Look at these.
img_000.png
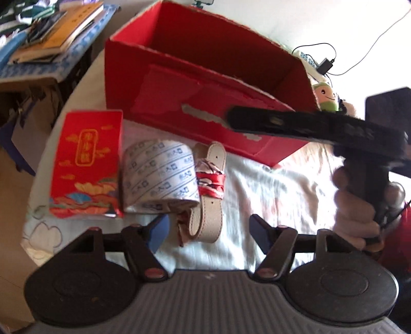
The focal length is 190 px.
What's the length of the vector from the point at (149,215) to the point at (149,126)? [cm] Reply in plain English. Close to 13.1cm.
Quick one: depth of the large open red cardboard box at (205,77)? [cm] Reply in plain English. I'd estimate 17.9cm.
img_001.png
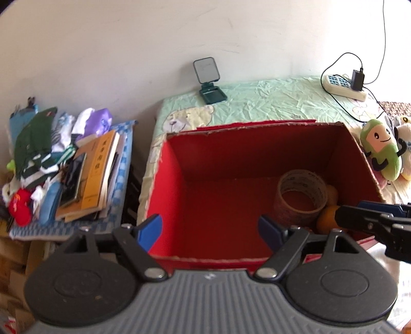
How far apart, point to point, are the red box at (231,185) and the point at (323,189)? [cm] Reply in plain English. My estimate is 16.5cm.
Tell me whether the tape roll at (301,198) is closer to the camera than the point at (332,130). no
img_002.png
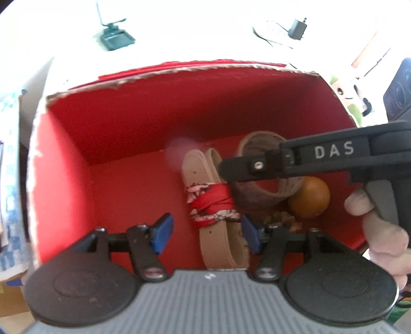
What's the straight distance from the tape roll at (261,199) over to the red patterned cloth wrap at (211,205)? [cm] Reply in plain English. Best guess: 5.8cm.
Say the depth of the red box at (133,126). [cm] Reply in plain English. 18.3cm or so.
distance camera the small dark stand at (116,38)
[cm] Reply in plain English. Somewhere near 34.0cm.
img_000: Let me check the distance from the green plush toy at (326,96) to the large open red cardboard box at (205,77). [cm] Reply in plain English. About 33.1cm.
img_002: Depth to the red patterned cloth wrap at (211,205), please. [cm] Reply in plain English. Maybe 17.6cm.
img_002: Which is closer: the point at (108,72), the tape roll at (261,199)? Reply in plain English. Going with the tape roll at (261,199).
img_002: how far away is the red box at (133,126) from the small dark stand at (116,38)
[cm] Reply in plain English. They're about 35.3cm apart.
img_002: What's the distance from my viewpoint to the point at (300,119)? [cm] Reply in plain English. About 22.4cm.
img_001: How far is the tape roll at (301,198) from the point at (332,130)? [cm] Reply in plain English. About 13.0cm, straight-line.
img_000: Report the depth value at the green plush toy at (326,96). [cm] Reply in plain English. About 35.4cm.
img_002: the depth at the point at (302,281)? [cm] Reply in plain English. Estimated at 5.1cm.
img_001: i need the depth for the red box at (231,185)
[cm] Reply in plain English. Around 35.2cm.
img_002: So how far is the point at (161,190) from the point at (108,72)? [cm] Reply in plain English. Straight line: 26.8cm.
